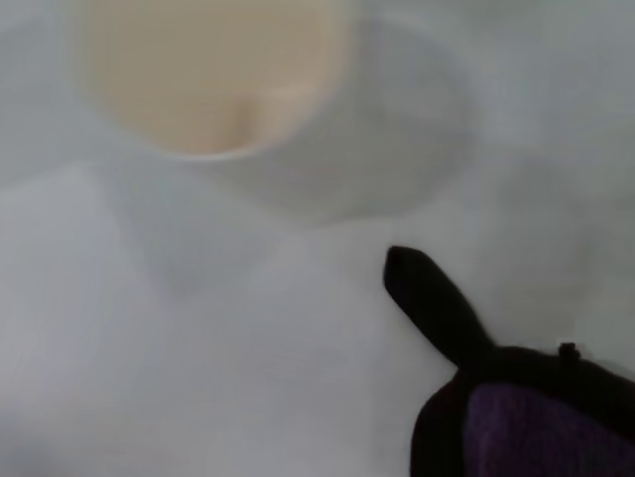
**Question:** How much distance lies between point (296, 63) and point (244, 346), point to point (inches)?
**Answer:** Roughly 3.4 inches in a straight line.

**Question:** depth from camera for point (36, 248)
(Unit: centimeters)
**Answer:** I'd estimate 22.5 centimeters.

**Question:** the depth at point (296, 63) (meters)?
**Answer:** Roughly 0.215 meters from the viewpoint.

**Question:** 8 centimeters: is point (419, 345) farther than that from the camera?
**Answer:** yes

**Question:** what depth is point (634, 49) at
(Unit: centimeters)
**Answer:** The depth is 20.4 centimeters.

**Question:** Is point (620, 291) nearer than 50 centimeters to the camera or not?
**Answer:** yes

